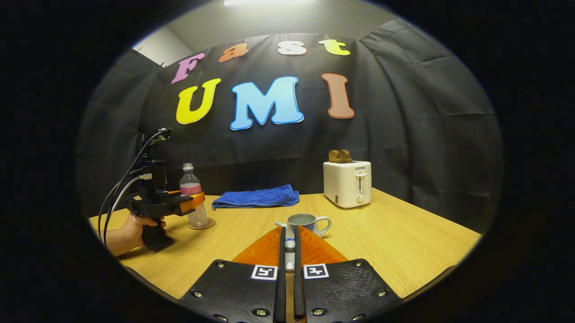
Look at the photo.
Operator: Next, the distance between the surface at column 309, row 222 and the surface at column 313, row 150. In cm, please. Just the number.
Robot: 43.2
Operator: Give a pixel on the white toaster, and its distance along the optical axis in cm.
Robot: column 347, row 184, 41.4 cm
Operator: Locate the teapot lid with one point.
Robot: not in view
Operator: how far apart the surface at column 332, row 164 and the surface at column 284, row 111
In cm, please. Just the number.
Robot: 35.3
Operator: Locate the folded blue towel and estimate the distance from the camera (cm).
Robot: column 256, row 197, 55.4 cm
